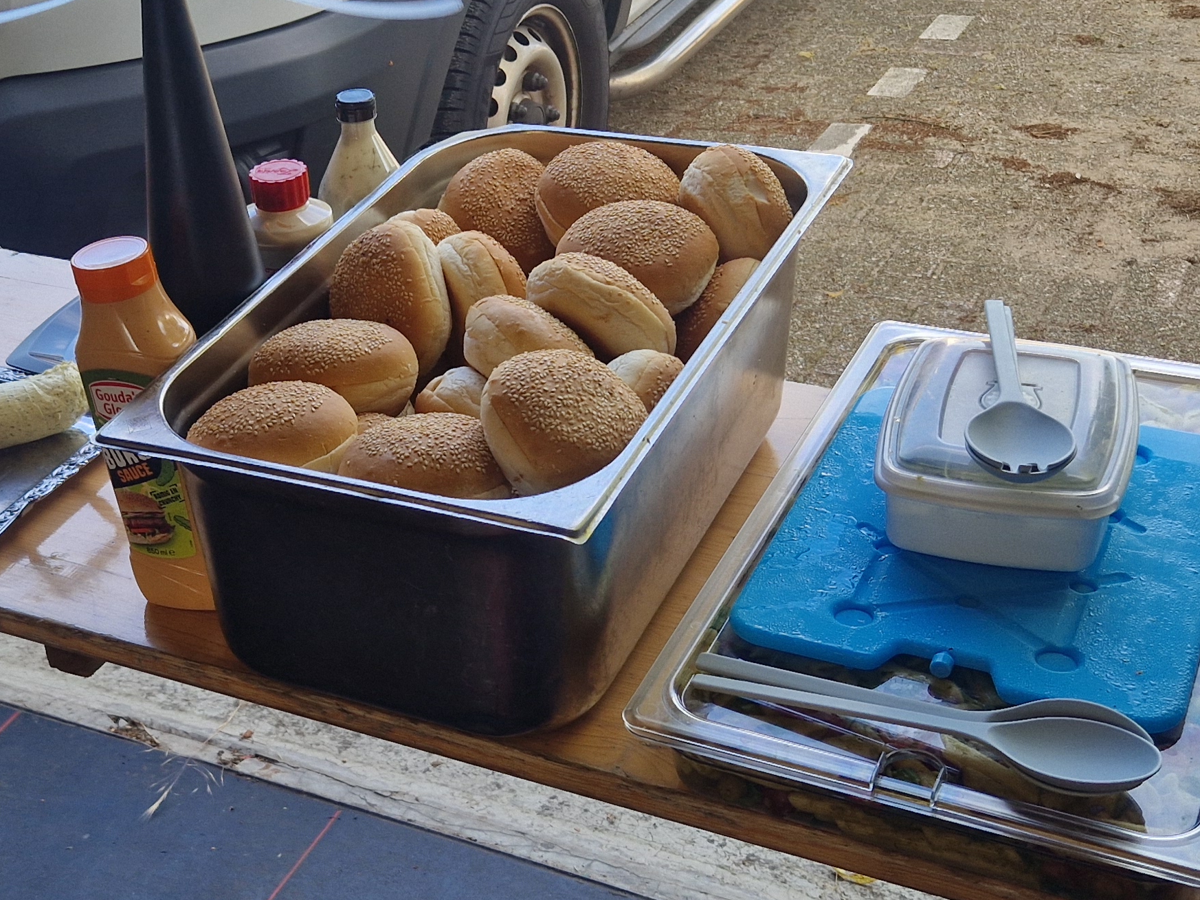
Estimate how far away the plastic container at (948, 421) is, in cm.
117.5
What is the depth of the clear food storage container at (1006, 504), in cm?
117.5
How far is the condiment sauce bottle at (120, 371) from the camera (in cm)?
125.7
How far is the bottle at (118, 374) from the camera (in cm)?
125.7
